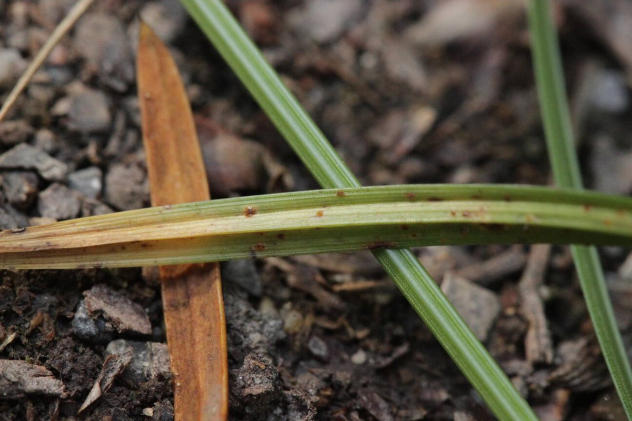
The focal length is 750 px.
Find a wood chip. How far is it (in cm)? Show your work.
Position in the image: (536, 306)
Edges: (533, 246), (537, 361)
Size in the image = sqrt((537 - 533)^2 + (361 - 246)^2) = 115 px
Actual size ≈ 1.0 cm
Depth = focal length * actual size / size in the image = 750 * 1.0 / 115 = 6.5 cm
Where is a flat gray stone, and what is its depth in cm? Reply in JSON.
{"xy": [472, 303], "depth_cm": 6.5}
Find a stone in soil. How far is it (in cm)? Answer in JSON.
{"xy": [105, 48], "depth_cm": 6.9}
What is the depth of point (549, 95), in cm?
6.9
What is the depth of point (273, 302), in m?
0.062
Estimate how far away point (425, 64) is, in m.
0.083
